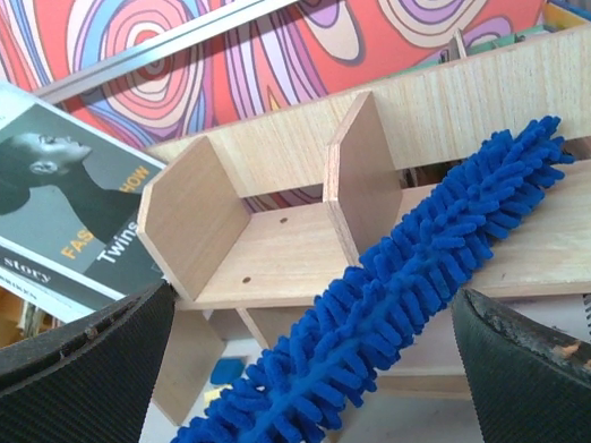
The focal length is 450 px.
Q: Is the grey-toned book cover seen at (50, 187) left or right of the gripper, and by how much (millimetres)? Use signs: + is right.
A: -258
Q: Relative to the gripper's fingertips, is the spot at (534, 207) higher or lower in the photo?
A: higher
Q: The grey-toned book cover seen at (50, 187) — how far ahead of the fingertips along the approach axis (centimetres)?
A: 23.0
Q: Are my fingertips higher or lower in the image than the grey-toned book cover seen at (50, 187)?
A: lower
